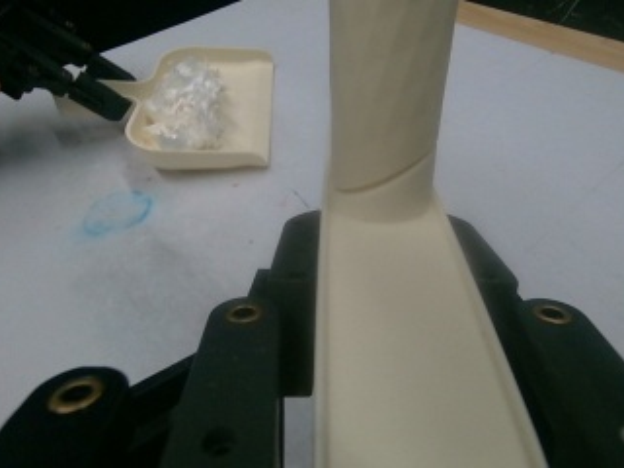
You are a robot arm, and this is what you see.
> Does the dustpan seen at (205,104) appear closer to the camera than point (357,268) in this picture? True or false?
false
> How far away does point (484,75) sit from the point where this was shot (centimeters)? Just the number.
36.8
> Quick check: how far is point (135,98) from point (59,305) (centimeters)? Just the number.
18.6
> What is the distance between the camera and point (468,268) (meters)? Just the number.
0.084
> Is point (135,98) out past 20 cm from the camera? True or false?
true
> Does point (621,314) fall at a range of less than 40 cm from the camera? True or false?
true
